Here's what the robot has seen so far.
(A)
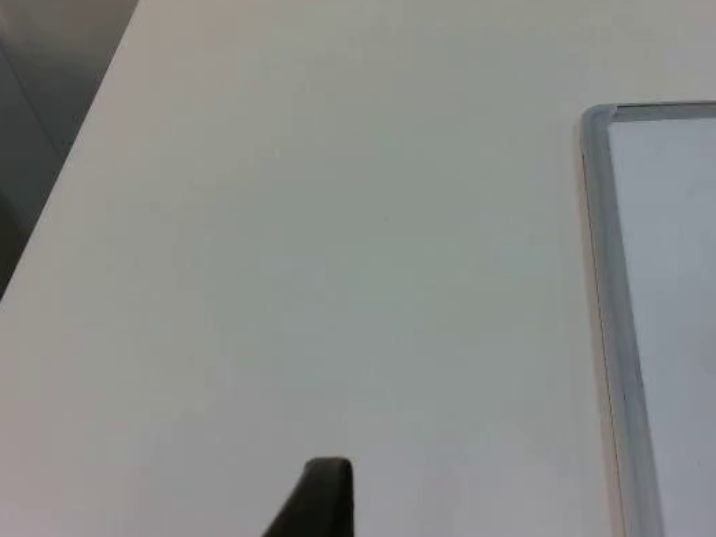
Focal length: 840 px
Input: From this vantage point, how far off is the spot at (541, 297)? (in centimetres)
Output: Roughly 47.1 cm from the viewpoint.
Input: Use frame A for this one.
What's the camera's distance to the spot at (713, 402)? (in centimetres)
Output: I'd say 41.6 cm.
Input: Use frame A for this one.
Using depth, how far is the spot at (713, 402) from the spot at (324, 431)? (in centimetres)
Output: The distance is about 19.4 cm.
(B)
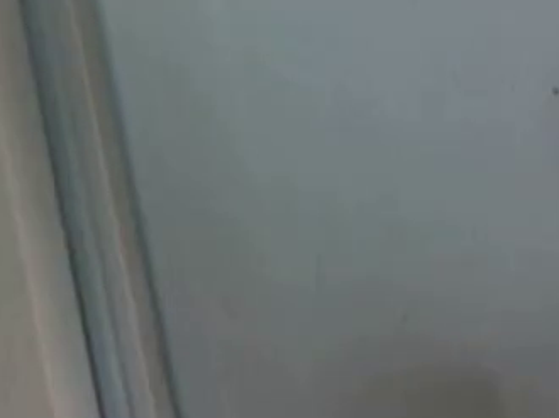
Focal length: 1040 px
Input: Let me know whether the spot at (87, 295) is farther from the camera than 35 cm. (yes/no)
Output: No.
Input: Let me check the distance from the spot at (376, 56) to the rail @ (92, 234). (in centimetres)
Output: About 4.9 cm.
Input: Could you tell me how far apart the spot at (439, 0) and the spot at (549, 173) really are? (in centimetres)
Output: It's about 3.0 cm.
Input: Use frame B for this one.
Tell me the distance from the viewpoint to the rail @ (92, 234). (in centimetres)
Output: Maybe 14.8 cm.
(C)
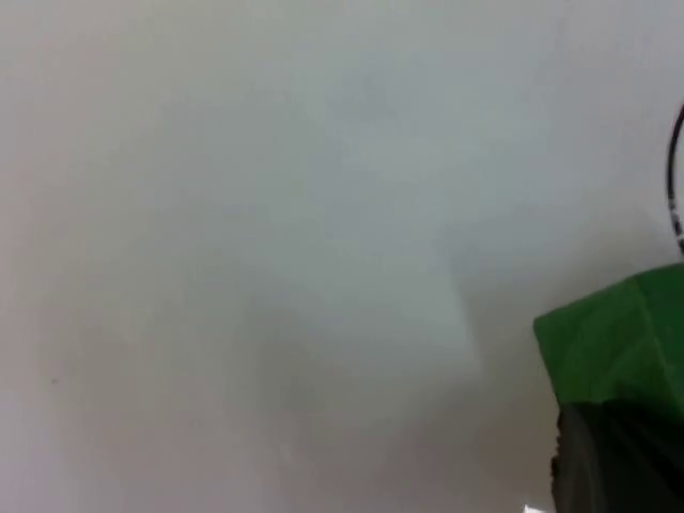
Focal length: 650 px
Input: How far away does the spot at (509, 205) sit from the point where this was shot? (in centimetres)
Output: About 16.7 cm from the camera.
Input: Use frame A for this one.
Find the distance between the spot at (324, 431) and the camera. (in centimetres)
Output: Roughly 42.7 cm.
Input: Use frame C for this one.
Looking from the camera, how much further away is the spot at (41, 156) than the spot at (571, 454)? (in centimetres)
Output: It's 5.1 cm deeper.
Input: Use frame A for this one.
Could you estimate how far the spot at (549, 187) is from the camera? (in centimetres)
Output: 53.0 cm from the camera.
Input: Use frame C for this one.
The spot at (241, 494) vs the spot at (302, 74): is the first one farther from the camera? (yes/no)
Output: No.
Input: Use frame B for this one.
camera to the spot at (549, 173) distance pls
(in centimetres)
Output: I'd say 15.3 cm.
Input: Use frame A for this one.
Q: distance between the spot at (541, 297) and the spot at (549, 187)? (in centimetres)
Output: Around 9.1 cm, point to point.
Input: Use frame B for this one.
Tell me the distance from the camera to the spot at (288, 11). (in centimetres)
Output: Its depth is about 15.4 cm.
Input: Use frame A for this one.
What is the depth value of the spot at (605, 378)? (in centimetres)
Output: Roughly 43.3 cm from the viewpoint.
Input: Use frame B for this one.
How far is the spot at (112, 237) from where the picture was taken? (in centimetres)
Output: Looks like 14.8 cm.
